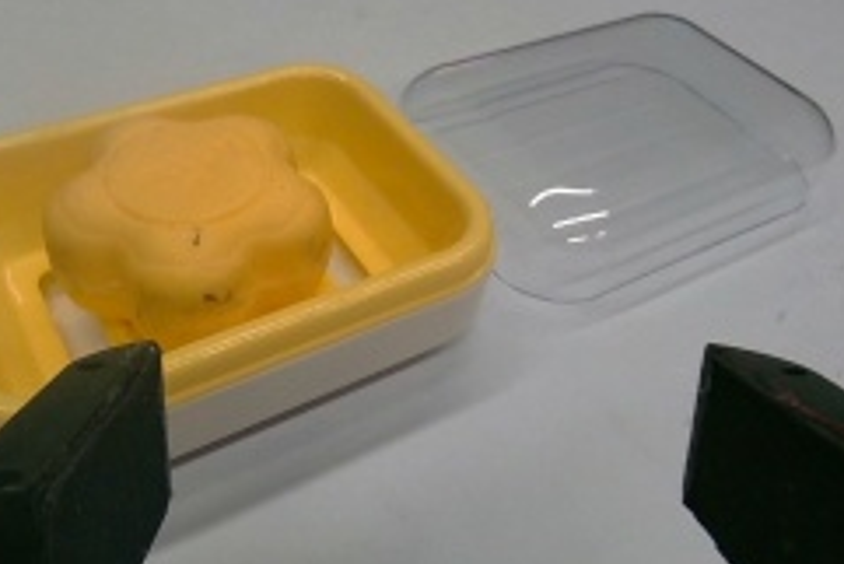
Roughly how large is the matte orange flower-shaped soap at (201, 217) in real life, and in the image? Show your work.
Physical size ≈ 6.1 cm
Endpoints: (55, 272), (308, 177)
Size in pixels = √((308 - 55)² + (272 - 177)²) = 270 px
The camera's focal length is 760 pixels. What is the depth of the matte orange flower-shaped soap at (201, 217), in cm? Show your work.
Distance = focal length × physical size / size in pixels = 760 × 6.1 / 270 = 17.2 cm
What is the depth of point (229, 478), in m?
0.18
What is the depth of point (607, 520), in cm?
17.7
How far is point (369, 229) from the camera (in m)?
0.22
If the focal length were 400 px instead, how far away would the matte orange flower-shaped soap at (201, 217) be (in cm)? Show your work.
Distance = focal length × physical size / size in pixels = 400 × 6.1 / 270 = 9.0 cm
